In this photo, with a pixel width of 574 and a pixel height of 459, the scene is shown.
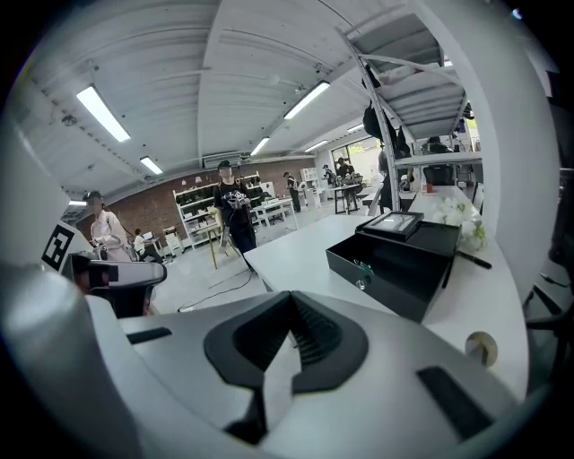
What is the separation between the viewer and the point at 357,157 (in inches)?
165.27

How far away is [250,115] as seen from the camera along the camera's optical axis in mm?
2489

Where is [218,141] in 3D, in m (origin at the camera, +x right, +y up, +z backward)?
(-2.021, 2.357, -3.141)

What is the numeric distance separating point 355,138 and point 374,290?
5395 mm

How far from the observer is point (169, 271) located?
97.26 inches

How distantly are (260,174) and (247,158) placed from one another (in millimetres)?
768

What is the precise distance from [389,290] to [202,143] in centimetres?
440.1

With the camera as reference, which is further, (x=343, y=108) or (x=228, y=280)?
(x=343, y=108)

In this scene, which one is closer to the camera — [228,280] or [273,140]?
[228,280]

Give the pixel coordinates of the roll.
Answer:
[481,347]

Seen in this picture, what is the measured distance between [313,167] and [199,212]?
15.283ft

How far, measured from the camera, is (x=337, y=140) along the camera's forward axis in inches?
174.27

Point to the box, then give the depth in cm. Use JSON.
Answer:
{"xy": [404, 255], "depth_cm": 23.5}

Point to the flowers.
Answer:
(457, 212)

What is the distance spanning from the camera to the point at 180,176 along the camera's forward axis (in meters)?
3.704

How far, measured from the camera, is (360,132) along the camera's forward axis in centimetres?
380.5

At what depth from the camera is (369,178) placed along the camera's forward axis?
13.672 feet

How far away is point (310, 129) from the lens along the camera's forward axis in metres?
3.891

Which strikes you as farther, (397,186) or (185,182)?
(185,182)

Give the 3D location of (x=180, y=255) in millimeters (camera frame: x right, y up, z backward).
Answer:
(-3359, -927, -3399)
